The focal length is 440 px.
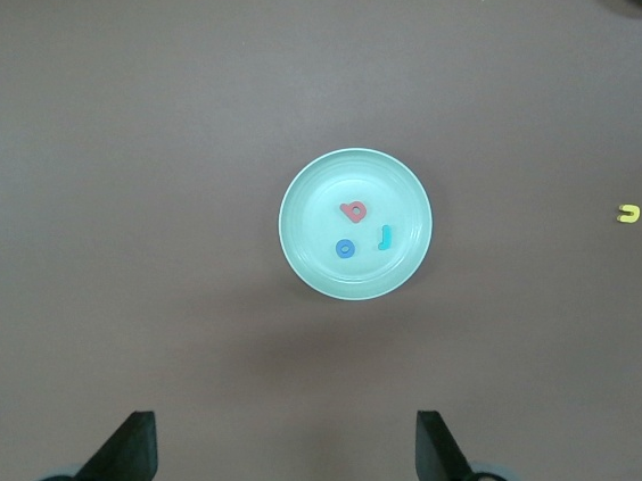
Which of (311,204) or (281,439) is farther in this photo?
(281,439)

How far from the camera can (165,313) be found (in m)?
0.612

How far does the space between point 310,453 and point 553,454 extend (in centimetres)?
36.3

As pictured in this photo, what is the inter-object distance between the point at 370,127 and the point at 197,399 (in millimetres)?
453

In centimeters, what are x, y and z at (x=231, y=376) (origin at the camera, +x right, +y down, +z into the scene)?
(-12.9, 19.7, 62.7)

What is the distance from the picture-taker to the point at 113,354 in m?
0.621

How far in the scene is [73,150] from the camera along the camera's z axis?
22.79 inches

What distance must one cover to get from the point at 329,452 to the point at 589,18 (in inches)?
26.72

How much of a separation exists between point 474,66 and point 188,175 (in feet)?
1.294

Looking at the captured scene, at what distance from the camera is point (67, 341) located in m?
0.618

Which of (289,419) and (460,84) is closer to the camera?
(460,84)

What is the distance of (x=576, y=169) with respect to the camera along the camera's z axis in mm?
586

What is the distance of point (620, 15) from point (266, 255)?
539 millimetres

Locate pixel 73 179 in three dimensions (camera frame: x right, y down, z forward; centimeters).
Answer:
(-33.1, -8.2, 58.4)

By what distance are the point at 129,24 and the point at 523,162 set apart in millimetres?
535

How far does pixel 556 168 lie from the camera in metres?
0.586

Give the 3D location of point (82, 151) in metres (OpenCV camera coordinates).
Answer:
(-0.315, -0.117, 0.579)

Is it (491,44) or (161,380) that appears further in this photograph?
(161,380)

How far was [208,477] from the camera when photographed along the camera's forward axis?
65.1cm

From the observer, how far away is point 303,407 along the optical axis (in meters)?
0.634

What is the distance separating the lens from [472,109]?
0.574 m
